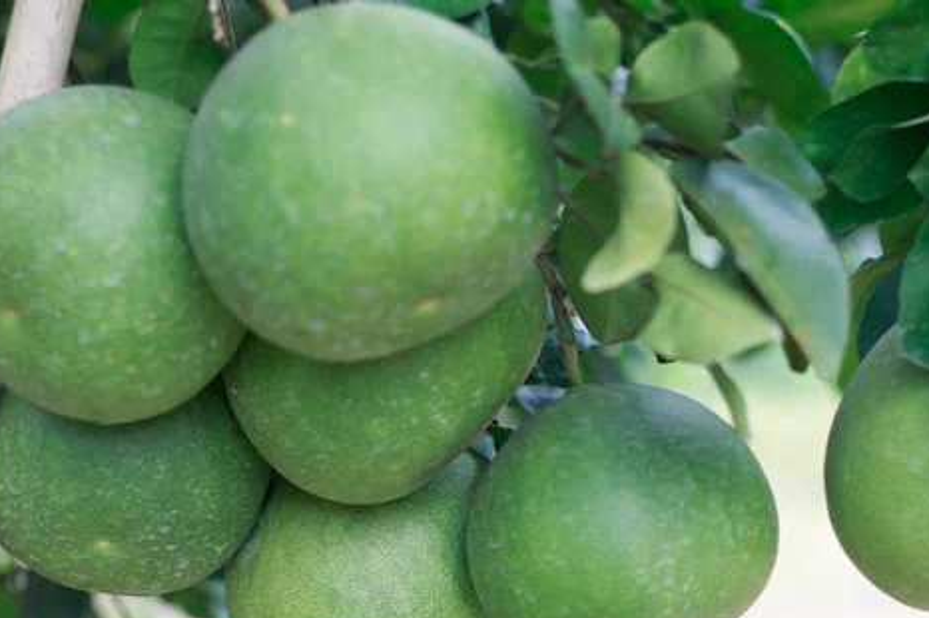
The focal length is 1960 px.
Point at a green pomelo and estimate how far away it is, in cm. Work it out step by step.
Pixel: (82, 258)
Edges: (26, 102), (138, 417)
Apparent span = sqrt((138 - 26)^2 + (417 - 102)^2) = 334 px
True span: about 14.5 cm
Depth = focal length * true span / apparent span = 1960 * 14.5 / 334 = 85.1 cm
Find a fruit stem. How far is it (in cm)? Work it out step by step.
Pixel: (563, 319)
Edges: (545, 256), (579, 383)
Apparent span = sqrt((579 - 545)^2 + (383 - 256)^2) = 131 px
True span: about 6.7 cm
Depth = focal length * true span / apparent span = 1960 * 6.7 / 131 = 100.2 cm
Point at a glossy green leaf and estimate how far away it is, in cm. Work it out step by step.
Pixel: (776, 252)
Edges: (696, 160), (844, 345)
Apparent span = sqrt((844 - 696)^2 + (345 - 160)^2) = 237 px
True span: about 9.7 cm
Depth = focal length * true span / apparent span = 1960 * 9.7 / 237 = 80.2 cm
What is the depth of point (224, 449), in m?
0.950
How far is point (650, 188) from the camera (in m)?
0.778
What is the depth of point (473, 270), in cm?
80.3
